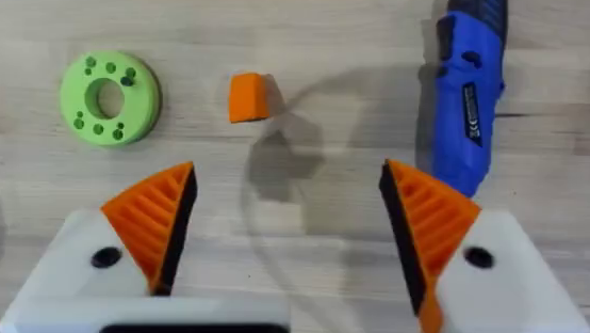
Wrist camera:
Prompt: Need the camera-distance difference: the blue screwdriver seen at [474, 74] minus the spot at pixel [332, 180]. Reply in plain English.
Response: -5.8 cm.

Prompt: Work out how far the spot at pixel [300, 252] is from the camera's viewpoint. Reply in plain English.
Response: About 38.1 cm.

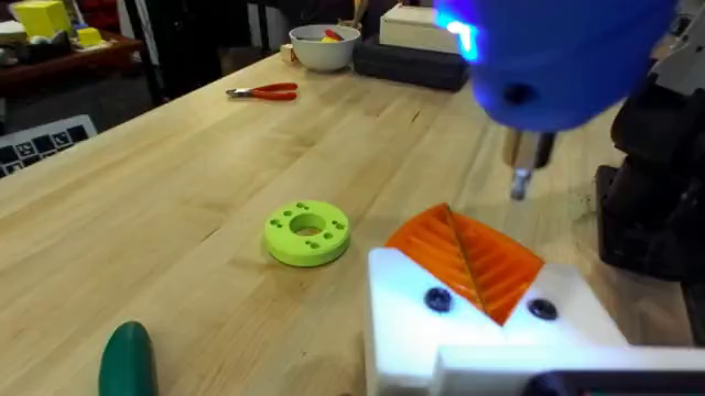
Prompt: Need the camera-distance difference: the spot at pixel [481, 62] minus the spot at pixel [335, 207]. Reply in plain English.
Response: -36.0 cm.

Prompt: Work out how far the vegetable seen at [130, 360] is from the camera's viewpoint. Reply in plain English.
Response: About 28.2 cm.

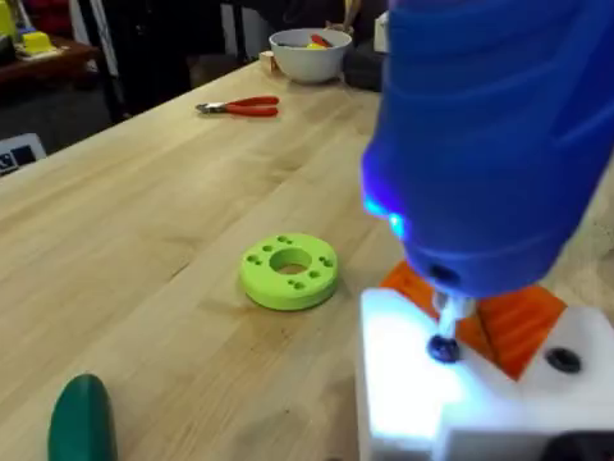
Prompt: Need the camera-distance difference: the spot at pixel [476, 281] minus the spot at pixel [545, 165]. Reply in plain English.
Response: 2.2 cm.

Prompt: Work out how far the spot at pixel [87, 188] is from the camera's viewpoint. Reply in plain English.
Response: About 57.8 cm.

